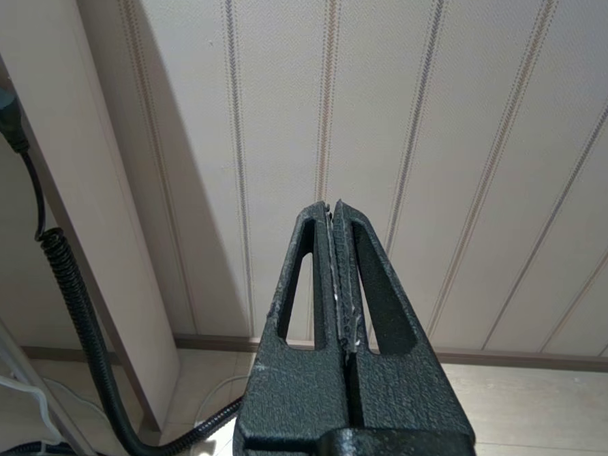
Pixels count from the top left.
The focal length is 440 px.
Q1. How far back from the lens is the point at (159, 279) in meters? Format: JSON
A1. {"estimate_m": 0.815}

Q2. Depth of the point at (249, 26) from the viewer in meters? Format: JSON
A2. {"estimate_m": 0.505}

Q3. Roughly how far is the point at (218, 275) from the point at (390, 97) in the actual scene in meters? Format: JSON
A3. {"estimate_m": 0.441}

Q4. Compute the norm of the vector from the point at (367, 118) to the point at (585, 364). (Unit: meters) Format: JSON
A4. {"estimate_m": 0.697}

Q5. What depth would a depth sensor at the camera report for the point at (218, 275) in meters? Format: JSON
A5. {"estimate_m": 0.798}

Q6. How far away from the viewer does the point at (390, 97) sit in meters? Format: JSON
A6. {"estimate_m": 0.544}

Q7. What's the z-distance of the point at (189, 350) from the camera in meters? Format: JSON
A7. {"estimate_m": 0.943}

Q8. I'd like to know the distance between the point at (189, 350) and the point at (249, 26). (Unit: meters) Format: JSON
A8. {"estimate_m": 0.689}

